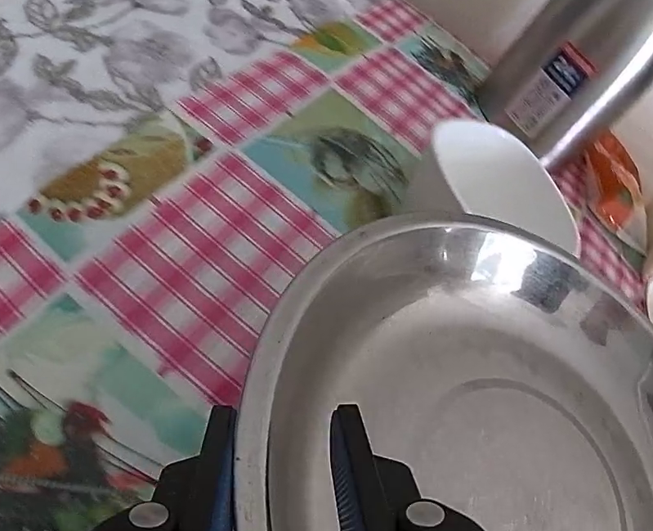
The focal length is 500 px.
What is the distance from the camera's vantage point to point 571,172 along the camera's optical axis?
0.492 metres

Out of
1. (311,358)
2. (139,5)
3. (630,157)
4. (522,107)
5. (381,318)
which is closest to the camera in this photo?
(311,358)

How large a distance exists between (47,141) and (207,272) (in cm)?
11.7

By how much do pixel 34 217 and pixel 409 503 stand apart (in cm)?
21.6

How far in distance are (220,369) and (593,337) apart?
16.4 centimetres

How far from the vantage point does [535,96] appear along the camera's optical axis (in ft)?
1.341

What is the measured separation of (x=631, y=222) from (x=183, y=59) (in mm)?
435

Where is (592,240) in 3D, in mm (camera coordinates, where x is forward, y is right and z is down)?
(430, 254, -26)

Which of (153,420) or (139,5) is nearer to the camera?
(153,420)

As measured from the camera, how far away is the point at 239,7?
0.381 m

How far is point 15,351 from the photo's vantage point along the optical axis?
177mm

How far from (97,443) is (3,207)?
0.409 feet

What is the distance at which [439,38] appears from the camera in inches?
19.99

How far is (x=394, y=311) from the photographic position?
16.6cm

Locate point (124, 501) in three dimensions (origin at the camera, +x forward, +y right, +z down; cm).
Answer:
(16.7, -7.7, 9.1)

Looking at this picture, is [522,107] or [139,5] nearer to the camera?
[139,5]

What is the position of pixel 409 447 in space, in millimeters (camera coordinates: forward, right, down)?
(146, 26, 55)

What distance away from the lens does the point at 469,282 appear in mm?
181

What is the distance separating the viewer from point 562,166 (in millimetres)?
459

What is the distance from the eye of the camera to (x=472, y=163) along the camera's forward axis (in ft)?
1.077

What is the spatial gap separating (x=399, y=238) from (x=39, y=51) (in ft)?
0.870

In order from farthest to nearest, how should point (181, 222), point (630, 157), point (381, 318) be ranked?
point (630, 157) → point (181, 222) → point (381, 318)

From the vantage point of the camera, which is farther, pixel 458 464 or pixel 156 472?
pixel 156 472
